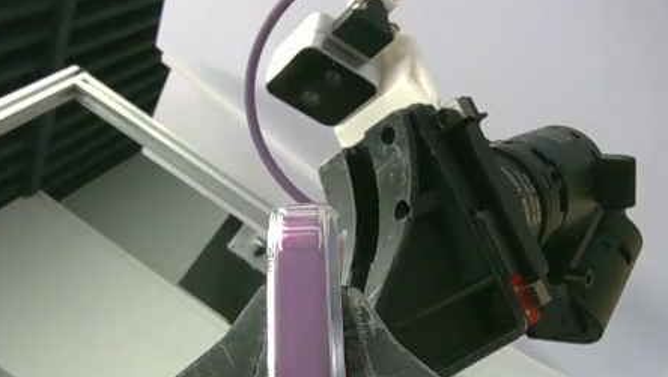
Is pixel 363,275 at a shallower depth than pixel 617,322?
yes
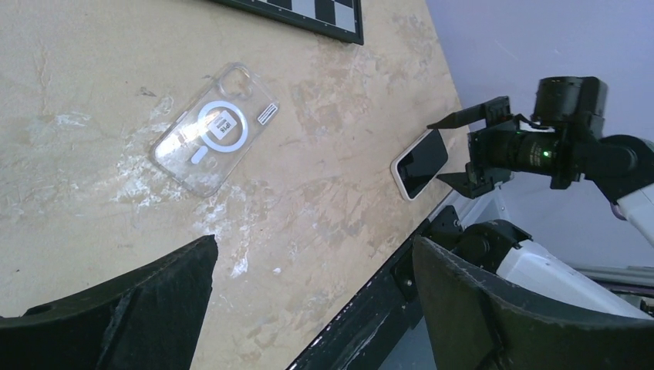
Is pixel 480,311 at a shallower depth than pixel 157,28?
yes
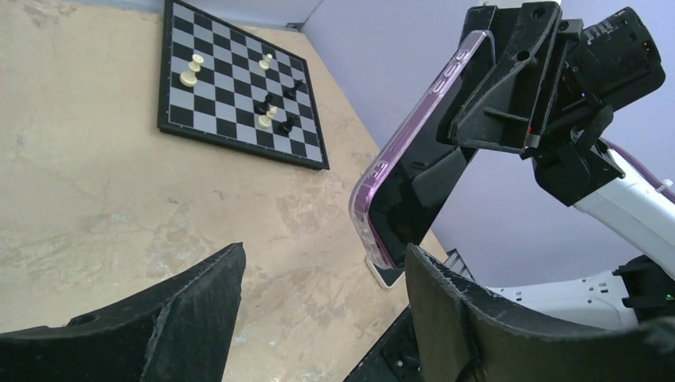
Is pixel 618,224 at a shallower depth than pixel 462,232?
yes
